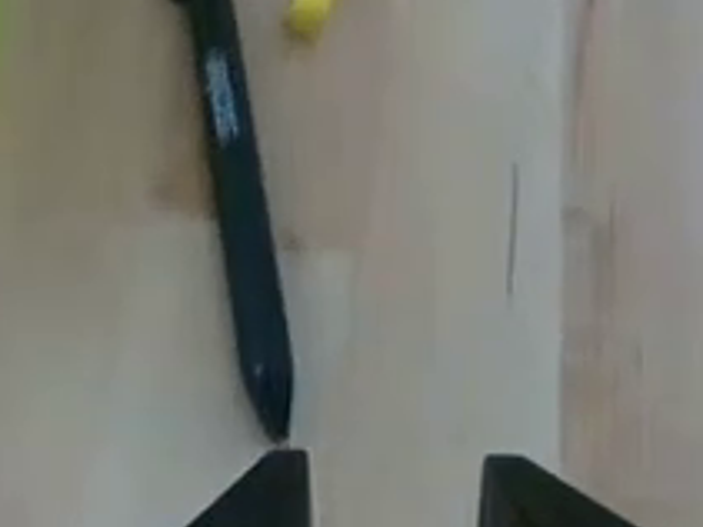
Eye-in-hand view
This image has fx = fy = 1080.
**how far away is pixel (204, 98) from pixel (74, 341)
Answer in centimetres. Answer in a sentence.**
Measured in 3D, the distance from pixel (74, 341) to pixel (204, 98) is 6.0 centimetres.

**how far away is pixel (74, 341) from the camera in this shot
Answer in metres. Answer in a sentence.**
Pixel (74, 341) sits 0.195 metres from the camera.

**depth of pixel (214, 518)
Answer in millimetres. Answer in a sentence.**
Seen from the camera, pixel (214, 518) lies at a depth of 87 millimetres.

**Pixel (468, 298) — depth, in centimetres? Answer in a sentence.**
Relative to the camera, pixel (468, 298) sits at a depth of 22.5 centimetres.

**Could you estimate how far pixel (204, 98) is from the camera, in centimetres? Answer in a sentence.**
Measured from the camera, pixel (204, 98) is 22.5 centimetres away.

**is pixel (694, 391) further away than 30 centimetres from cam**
No

